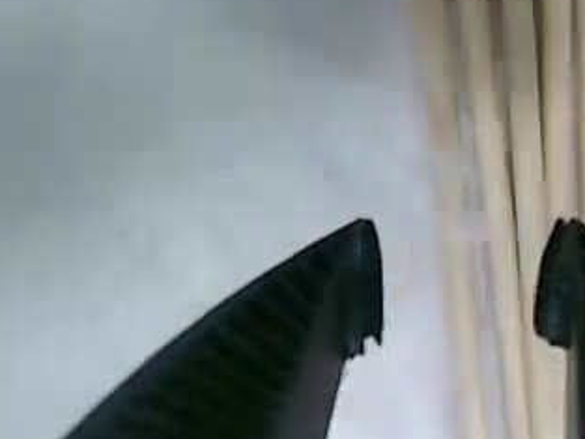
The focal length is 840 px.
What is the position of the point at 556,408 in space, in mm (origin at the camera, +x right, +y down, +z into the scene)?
(58, 42, 185)

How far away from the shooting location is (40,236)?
0.186 m

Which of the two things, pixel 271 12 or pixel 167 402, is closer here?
pixel 167 402

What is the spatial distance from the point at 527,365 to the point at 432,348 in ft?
0.071

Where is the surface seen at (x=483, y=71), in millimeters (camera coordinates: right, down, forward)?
(40, -31, 175)

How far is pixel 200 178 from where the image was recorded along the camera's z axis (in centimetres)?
18.3

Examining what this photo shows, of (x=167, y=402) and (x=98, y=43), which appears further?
(x=98, y=43)

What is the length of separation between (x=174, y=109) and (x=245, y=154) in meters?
0.017

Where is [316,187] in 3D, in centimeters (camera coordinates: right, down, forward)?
(0.5, -0.7, 18.3)

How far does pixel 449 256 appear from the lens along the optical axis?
0.604 feet

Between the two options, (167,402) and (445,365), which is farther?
(445,365)

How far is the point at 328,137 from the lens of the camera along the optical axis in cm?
18.1

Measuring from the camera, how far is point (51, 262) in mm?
187

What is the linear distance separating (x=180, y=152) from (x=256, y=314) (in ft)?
0.234

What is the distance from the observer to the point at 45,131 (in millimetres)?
182

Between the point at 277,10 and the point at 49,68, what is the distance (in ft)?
0.154

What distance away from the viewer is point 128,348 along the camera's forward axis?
0.190 m

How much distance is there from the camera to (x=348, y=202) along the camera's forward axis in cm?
18.3

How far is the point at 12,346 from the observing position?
19.1cm
